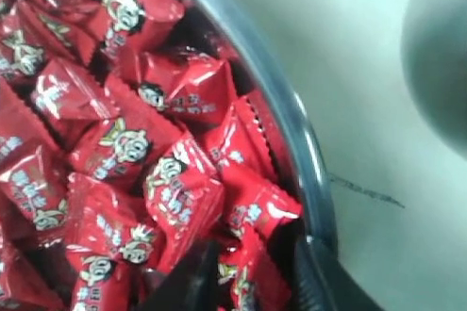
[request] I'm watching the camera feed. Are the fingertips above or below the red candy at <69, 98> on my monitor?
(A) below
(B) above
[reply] (A)
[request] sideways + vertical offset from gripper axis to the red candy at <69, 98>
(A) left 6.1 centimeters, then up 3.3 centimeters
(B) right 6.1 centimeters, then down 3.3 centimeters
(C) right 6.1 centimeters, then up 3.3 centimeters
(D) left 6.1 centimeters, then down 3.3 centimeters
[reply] (A)
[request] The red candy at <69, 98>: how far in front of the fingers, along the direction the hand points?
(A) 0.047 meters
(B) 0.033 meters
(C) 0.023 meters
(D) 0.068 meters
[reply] (A)
